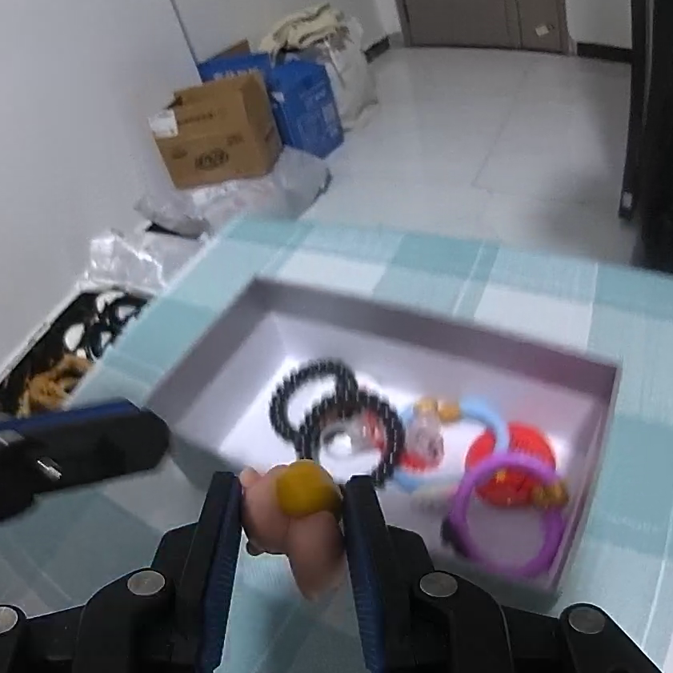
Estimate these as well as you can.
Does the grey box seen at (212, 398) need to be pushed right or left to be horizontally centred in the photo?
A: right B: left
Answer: A
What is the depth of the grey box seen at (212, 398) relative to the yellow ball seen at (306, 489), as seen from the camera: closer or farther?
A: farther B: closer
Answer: A
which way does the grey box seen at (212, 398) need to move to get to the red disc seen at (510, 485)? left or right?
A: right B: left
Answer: A
